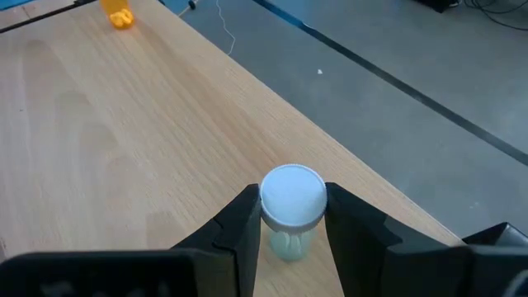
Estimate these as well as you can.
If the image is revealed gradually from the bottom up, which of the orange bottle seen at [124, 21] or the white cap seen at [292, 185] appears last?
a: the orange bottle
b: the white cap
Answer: a: the orange bottle
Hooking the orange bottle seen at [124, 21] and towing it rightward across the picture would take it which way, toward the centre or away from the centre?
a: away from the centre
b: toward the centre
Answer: b: toward the centre
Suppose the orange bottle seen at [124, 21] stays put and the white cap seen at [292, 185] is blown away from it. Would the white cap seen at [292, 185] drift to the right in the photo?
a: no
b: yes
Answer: b: yes
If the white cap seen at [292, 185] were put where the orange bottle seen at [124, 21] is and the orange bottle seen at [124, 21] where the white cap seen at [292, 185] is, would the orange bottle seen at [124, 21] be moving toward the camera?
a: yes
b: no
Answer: a: yes
